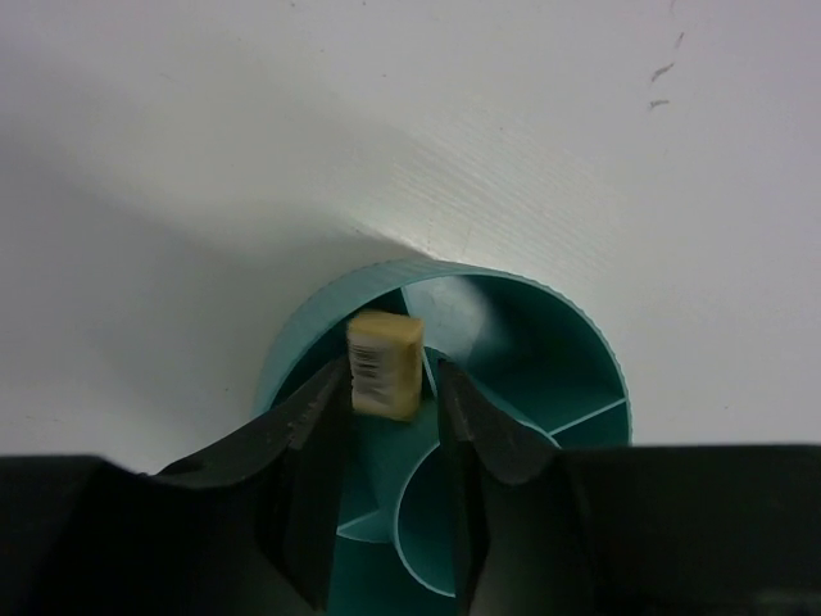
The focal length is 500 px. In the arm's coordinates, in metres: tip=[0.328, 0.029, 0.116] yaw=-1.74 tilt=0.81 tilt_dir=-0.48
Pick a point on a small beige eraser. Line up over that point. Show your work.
Small beige eraser: pixel (385, 366)
Spot straight below the gripper: (385, 365)
Offset right in the image ≈ 0.000 m
Offset up in the image ≈ 0.000 m
Image right, in the arm's axes = (cos(yaw), sin(yaw)) = (cos(-1.74), sin(-1.74)) = (-0.168, -0.986)
Image up, in the arm's axes = (-sin(yaw), cos(yaw)) = (0.986, -0.168)
Move = offset right × image right + offset up × image up = 0.000 × (-0.168, -0.986) + 0.000 × (0.986, -0.168) = (0.000, 0.000) m
Goal = tip + move = (0.328, 0.029) + (0.000, 0.000) = (0.328, 0.029) m
Distance to move = √(0.000² + 0.000²) = 0.000 m
Lined up before moving (within 0.02 m)? 0.000 < 0.02, so yes
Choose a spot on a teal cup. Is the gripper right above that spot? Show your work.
Teal cup: pixel (565, 322)
Spot straight below the gripper: (385, 365)
Offset right in the image ≈ 0.081 m
Offset up in the image ≈ 0.007 m
Image right, in the arm's axes = (cos(yaw), sin(yaw)) = (cos(-1.74), sin(-1.74)) = (-0.168, -0.986)
Image up, in the arm's axes = (-sin(yaw), cos(yaw)) = (0.986, -0.168)
Move = offset right × image right + offset up × image up = 0.081 × (-0.168, -0.986) + 0.007 × (0.986, -0.168) = (-0.007, -0.081) m
Goal = tip + move = (0.328, 0.029) + (-0.007, -0.081) = (0.321, -0.052) m
Distance to move = √((-0.007)² + (-0.081)²) = 0.081 m
Lined up (within 0.02 m)? 0.081 ≥ 0.02, so no
